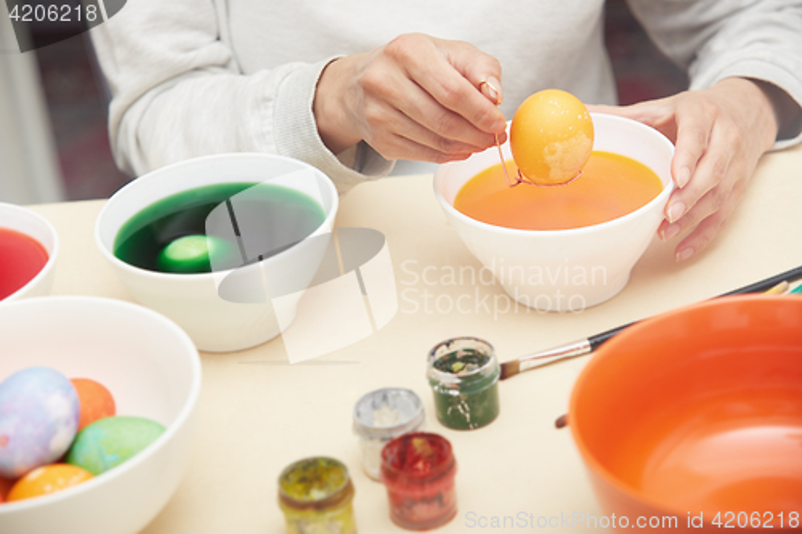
From the viewpoint of this shot, is pixel 252,175 under 1000 millimetres away? Write 1 for yes and 0 for no.
1

what's the real distance the paint jar at 421,480 to the orange egg at 550,137
[mm] Number only.
231

In three-dimensional space, how far apart are the white ceramic bowl at 204,289 and the bowl of green dye at 220,244? [mm] Number only.
61

Which of the orange egg at 550,137 and the paint jar at 421,480 is the camera farther from?
orange egg

Quick check: how far is the dyed easter egg at 113,443 from the green paint jar at 464,382? [mm] Number only.
169

Pixel 281,233 and the green paint jar at 464,382: which one is nearer to the camera?
green paint jar at 464,382

What's the camera's distance to the white ceramic bowl at 204,289? [mm] Number only.
593

